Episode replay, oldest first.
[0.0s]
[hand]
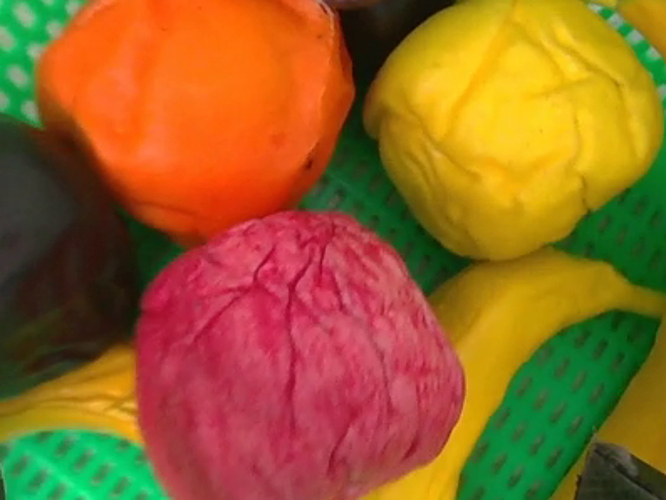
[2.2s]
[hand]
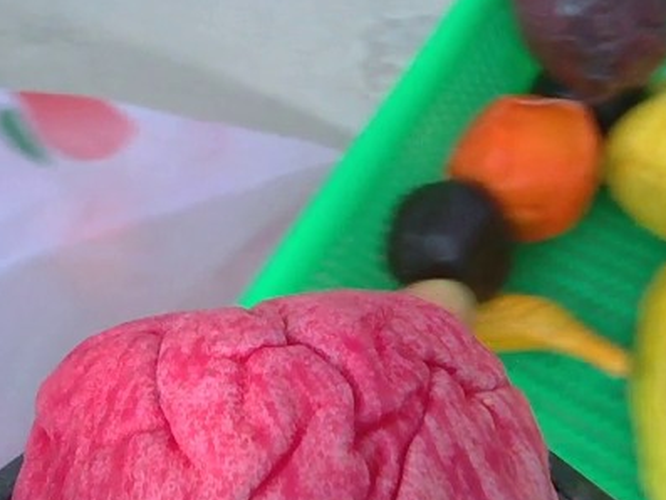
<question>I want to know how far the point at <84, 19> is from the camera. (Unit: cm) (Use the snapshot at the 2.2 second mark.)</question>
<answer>52.0 cm</answer>
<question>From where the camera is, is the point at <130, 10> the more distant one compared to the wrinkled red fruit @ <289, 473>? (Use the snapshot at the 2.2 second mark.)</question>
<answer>yes</answer>
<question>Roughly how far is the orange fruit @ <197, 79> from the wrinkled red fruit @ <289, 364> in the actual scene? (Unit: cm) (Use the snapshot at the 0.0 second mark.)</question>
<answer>6.4 cm</answer>
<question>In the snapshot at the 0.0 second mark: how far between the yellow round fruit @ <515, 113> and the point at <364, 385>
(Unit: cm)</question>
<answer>7.3 cm</answer>
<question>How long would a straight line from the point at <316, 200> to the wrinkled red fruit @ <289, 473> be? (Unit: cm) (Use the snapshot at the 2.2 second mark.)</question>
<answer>23.0 cm</answer>
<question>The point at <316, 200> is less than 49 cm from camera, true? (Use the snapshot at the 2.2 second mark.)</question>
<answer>yes</answer>
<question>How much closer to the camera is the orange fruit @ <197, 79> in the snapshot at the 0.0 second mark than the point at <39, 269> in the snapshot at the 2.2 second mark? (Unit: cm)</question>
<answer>9.6 cm</answer>
